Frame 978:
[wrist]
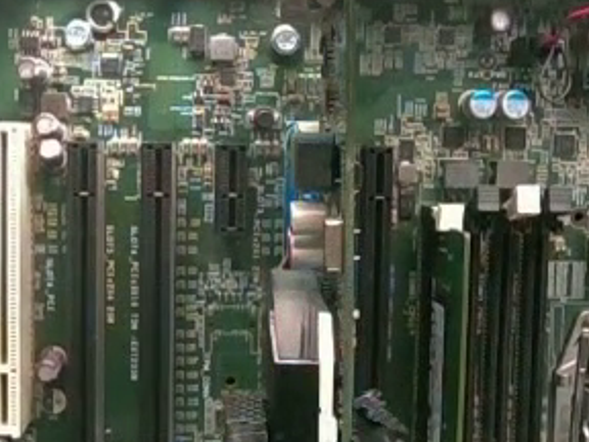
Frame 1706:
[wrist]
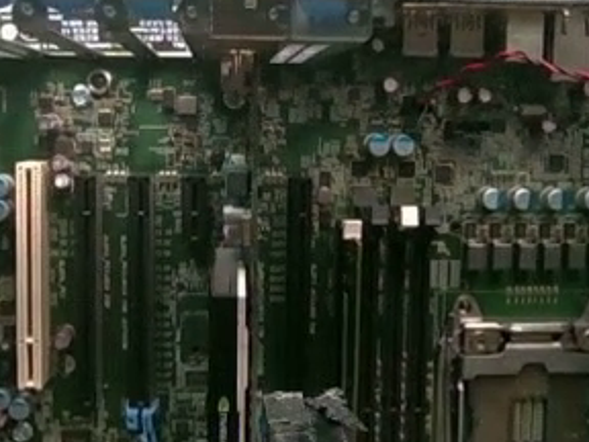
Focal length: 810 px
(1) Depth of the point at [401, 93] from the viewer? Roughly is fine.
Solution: The depth is 315 mm.
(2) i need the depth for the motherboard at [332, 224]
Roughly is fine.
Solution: 320 mm or so.
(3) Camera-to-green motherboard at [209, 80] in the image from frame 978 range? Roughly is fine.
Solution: Its depth is about 228 mm.
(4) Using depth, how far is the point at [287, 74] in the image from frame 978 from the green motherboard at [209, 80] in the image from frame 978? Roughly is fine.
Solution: Estimated: 22 mm.
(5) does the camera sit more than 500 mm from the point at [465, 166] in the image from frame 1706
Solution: no
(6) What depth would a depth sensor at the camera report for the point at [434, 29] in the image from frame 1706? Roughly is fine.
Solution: About 300 mm from the camera.
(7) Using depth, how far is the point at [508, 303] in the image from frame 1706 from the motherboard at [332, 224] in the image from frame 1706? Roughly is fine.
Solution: 79 mm
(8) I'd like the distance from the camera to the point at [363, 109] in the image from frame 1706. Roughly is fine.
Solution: Somewhere near 316 mm.
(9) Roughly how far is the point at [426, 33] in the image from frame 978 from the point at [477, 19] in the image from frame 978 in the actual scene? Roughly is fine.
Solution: Roughly 16 mm.
